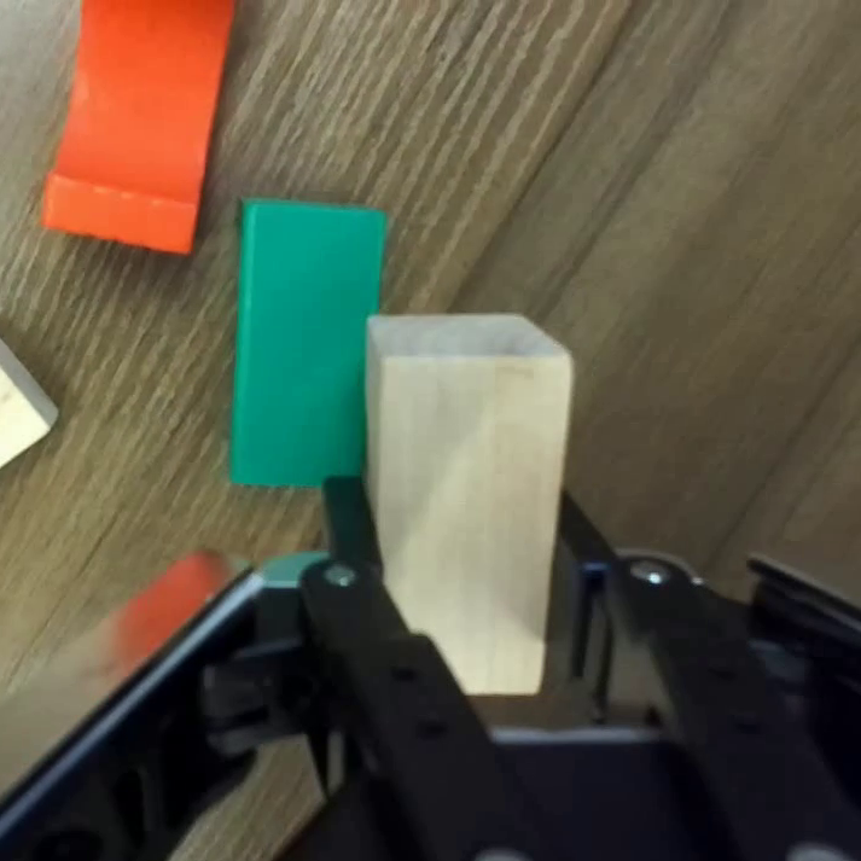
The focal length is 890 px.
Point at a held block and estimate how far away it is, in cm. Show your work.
Location: (470, 470)
Opposite edges: (371, 504), (558, 504)
Size in the image = 558 - 371 = 187 px
True size: about 3.2 cm
Distance from the camera = focal length * true size / size in the image = 890 * 3.2 / 187 = 15.2 cm
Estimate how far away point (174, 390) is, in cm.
21.6
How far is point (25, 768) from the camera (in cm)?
8.8
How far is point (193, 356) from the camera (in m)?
0.214
